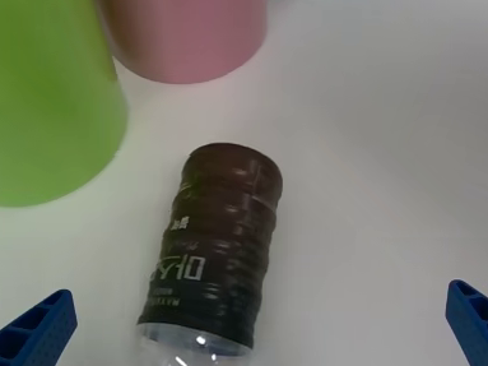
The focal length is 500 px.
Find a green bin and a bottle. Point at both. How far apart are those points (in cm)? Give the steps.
Green bin: at (41, 95), depth ≈ 29.6 cm
Bottle: at (196, 329), depth ≈ 26.1 cm
Gap in the image plane ≈ 16.0 cm
Depth gap = 29.6 - 26.1 = 3.5 cm
Straight-line distance = √(gap in the image plane² + depth gap²) = √(16.0² + 3.5²) = 16.4 cm
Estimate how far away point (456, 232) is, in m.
0.35
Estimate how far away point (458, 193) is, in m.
0.37
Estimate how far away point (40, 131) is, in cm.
31.5
